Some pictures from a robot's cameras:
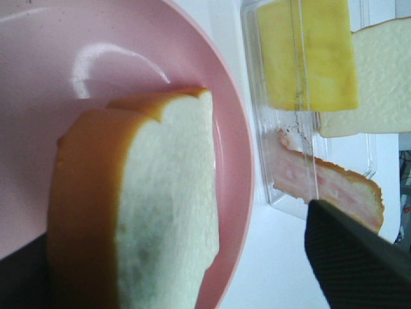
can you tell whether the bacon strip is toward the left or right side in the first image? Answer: right
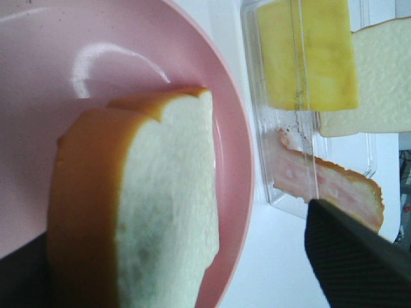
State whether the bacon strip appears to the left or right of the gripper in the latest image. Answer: right
